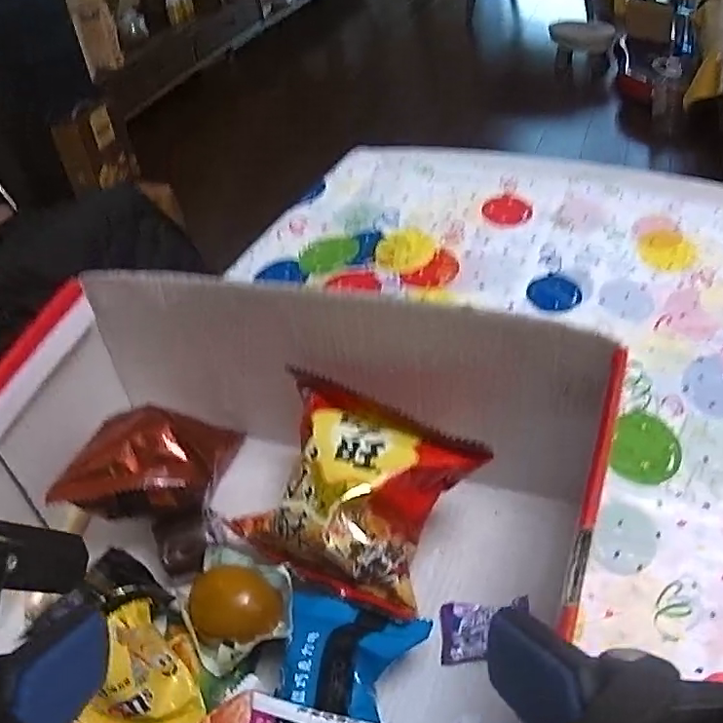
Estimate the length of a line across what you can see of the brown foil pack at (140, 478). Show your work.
Real span ≈ 5.6 cm
Opposite edges: (130, 517), (161, 408)
Span in pixels = √((161 - 130)² + (517 - 408)²) = 113 px
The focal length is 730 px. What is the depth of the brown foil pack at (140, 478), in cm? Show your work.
Distance = focal length × real span / span in pixels = 730 × 5.6 / 113 = 36.2 cm
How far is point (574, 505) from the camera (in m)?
0.348
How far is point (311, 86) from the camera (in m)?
2.644
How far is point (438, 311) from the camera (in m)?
0.302
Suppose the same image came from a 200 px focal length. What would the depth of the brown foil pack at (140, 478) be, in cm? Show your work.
Distance = focal length × real span / span in pixels = 200 × 5.6 / 113 = 9.9 cm
